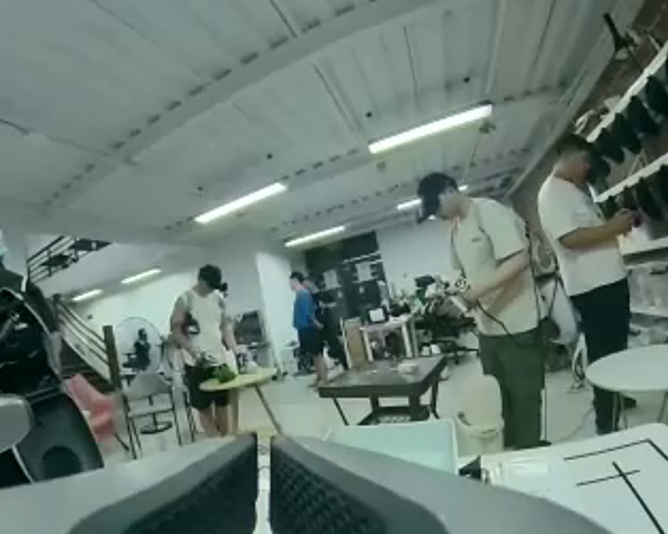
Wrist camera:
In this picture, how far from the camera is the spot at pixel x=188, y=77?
Maybe 82.8 in.
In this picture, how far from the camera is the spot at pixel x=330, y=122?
Maybe 133.9 in.
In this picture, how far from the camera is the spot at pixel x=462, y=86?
Maybe 126.9 in.
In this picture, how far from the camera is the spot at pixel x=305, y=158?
Maybe 158.8 in.
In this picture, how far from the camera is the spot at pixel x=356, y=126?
Maybe 141.5 in.
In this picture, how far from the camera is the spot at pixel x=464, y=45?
Maybe 102.1 in.
